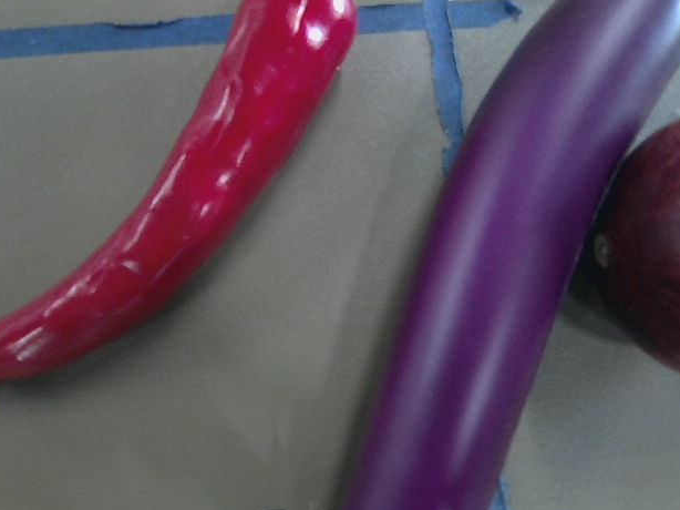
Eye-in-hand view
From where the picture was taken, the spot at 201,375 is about 16.0 centimetres away.
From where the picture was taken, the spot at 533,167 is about 13.3 centimetres away.
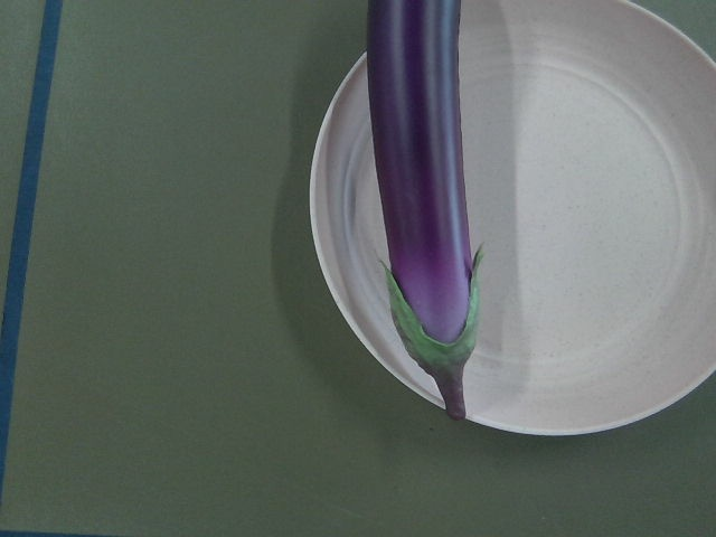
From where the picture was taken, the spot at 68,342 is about 27.4 centimetres away.
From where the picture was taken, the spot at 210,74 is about 29.2 centimetres away.
